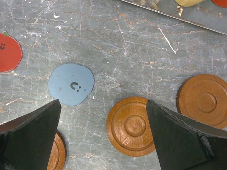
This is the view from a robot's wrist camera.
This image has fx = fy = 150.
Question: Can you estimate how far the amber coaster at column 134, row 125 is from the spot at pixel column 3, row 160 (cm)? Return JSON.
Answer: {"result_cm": 24.7}

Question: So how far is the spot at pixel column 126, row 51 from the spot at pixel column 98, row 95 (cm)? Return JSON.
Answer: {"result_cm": 10.3}

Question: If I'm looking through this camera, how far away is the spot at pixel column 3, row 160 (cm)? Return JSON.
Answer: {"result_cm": 6.3}

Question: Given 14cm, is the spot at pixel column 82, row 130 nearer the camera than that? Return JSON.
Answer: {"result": false}

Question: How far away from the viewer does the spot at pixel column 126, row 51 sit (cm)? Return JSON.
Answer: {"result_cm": 31.0}

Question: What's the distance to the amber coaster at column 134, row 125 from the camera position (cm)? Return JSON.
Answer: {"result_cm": 29.0}

